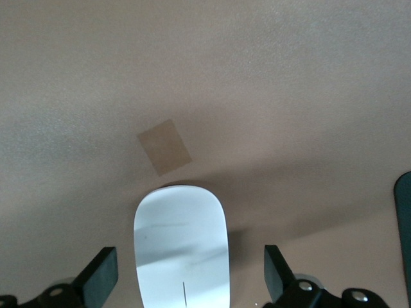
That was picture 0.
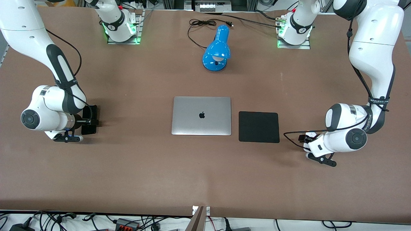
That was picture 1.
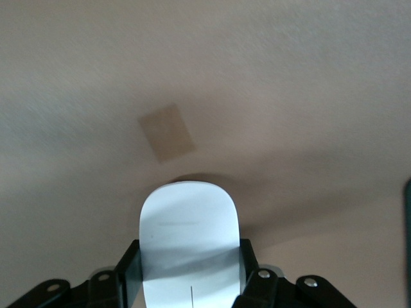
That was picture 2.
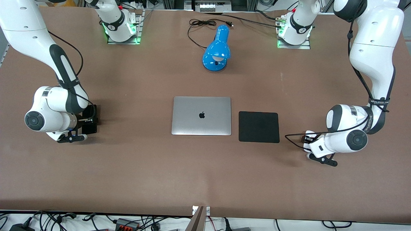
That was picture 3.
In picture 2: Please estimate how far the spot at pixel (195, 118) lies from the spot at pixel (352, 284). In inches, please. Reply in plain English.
My estimate is 6.5 in.

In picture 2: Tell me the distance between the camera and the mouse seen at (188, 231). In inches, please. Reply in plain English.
5.7 in from the camera.

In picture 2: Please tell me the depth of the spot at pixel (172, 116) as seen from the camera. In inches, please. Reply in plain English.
About 5.6 in from the camera.

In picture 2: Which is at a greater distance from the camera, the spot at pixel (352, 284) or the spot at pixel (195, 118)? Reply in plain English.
That's the spot at pixel (352, 284).

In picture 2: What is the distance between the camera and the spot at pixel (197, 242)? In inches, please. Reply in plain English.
I'd say 5.7 in.

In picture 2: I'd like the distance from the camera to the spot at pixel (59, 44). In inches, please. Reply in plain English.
5.1 in from the camera.

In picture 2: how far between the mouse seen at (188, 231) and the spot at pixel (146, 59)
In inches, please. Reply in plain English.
Roughly 3.9 in.

